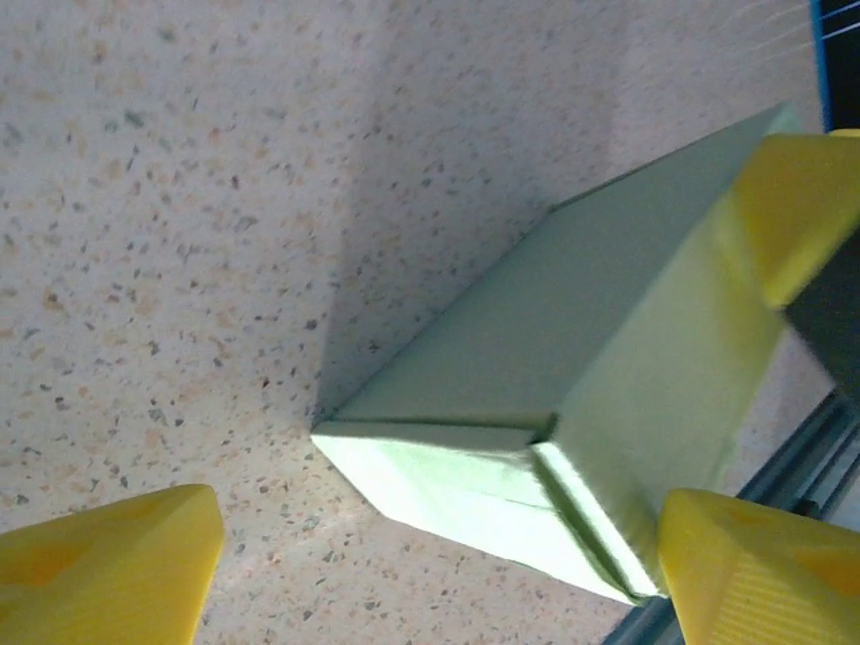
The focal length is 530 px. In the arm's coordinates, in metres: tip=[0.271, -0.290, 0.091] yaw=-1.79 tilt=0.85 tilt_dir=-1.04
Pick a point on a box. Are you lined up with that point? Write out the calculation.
Box: at (457, 470)
Spot straight below the gripper: (264, 448)
Error right in the picture ~ 0.015 m
Error up in the picture ~ 0.003 m
Picture right, in the arm's axes = (cos(yaw), sin(yaw)) = (cos(-1.79), sin(-1.79)) = (-0.217, -0.976)
Picture up, in the arm's axes = (-sin(yaw), cos(yaw)) = (0.976, -0.217)
Move = error right * picture right + error up * picture up = 0.015 * (-0.217, -0.976) + 0.003 * (0.976, -0.217) = (0.000, -0.015) m
New position = tip + move = (0.271, -0.290) + (0.000, -0.015) = (0.271, -0.305) m
Length of the move = sqrt(0.000**2 + (-0.015)**2) = 0.015 m
Lined up (within 0.02 m)? 0.015 < 0.02, so yes
